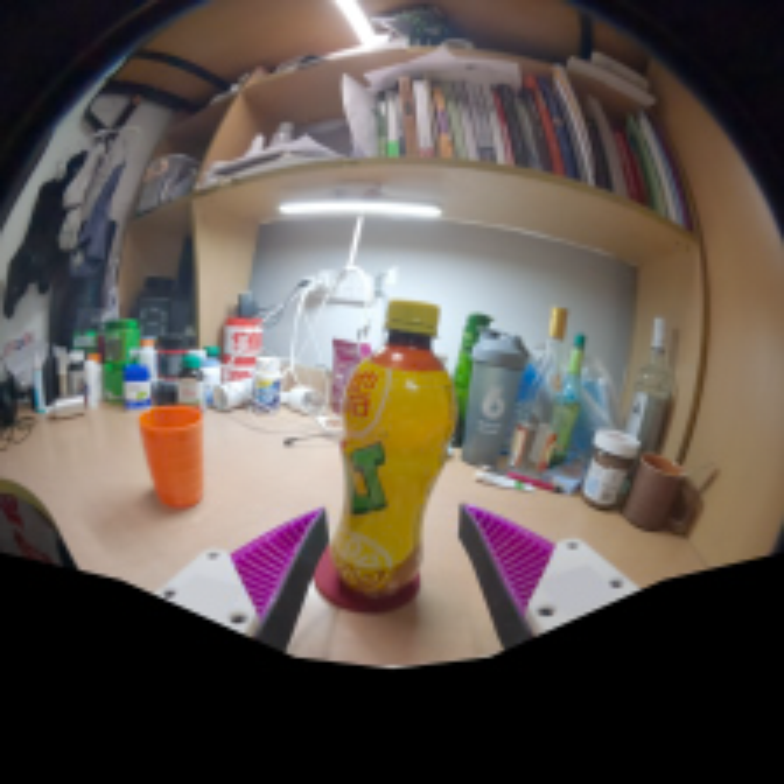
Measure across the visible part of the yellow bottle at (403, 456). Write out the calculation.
Actual size ≈ 5.5 cm
Endpoints: (340, 448), (441, 462)
Apparent size = √((441 − 340)² + (462 − 448)²) = 102 px
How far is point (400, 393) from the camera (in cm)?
14.6
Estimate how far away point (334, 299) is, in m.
0.77
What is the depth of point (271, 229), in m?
0.77
